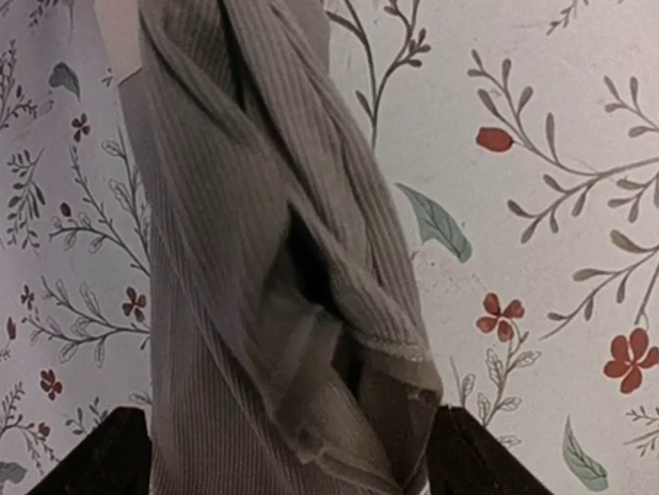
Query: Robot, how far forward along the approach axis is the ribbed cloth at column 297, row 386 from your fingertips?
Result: 1.0 centimeters.
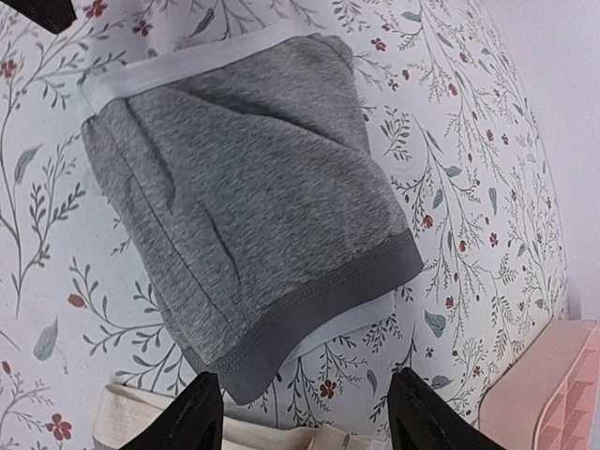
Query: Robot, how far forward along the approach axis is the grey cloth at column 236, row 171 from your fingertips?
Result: 11.5 centimeters.
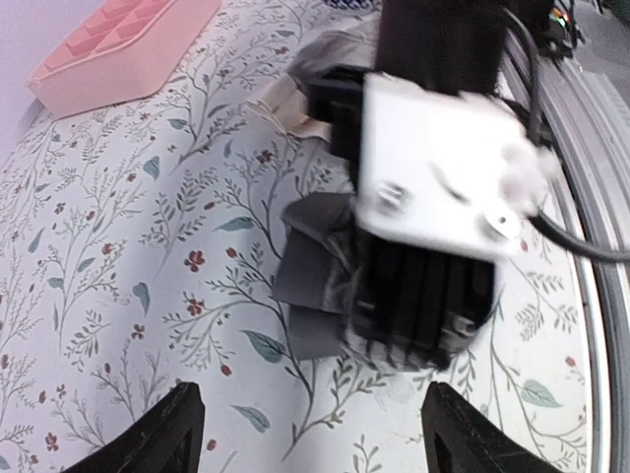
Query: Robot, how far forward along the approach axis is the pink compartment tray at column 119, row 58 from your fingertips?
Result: 29.7 centimeters.
